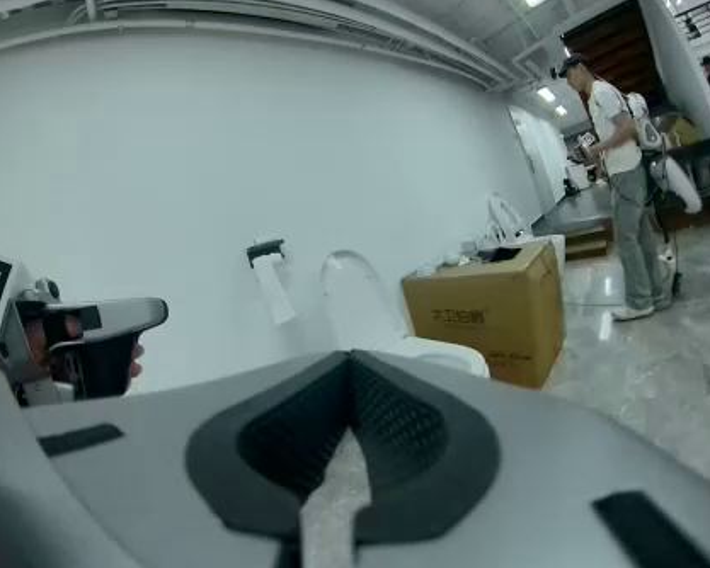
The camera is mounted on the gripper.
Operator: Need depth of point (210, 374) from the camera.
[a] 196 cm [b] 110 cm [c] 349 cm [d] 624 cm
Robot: [b] 110 cm
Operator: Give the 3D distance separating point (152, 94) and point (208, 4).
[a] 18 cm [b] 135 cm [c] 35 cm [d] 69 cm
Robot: [d] 69 cm
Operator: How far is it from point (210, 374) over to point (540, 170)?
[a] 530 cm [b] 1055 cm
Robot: [a] 530 cm
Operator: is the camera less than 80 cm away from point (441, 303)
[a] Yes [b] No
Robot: [b] No
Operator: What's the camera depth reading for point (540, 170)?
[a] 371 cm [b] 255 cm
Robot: [a] 371 cm
